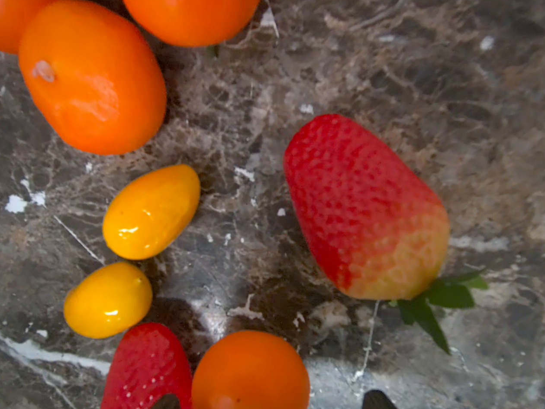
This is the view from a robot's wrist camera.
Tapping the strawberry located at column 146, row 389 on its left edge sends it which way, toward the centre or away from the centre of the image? toward the centre
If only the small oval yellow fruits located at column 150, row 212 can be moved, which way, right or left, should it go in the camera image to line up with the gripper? right
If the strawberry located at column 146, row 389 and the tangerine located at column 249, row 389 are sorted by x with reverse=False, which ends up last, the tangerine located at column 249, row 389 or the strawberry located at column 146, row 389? the tangerine
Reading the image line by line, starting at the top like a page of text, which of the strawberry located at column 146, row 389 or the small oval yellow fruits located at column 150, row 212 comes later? the strawberry
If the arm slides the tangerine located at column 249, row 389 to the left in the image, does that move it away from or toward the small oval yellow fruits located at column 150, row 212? toward
